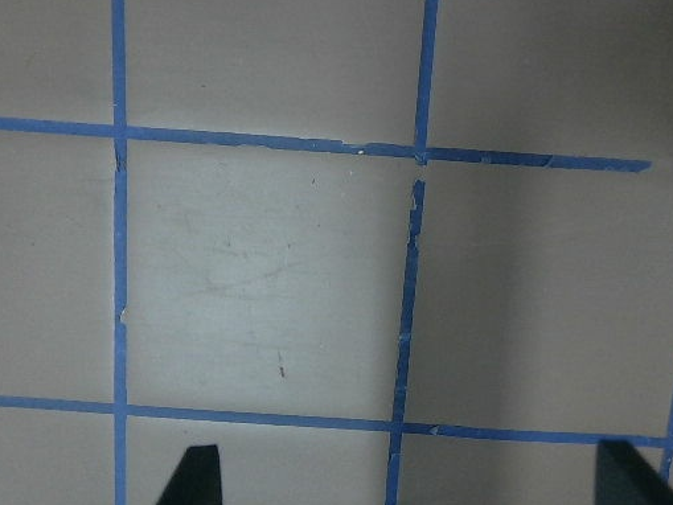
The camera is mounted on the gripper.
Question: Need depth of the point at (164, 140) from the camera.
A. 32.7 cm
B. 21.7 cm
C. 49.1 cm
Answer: C

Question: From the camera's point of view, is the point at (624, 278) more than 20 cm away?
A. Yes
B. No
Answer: A

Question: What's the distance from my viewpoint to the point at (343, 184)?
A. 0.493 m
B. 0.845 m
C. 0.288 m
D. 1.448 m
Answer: A

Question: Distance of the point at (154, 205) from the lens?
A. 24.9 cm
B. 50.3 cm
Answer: B

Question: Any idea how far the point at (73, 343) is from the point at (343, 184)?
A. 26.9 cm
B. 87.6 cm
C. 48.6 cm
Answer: A

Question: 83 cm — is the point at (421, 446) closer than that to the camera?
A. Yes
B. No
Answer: A

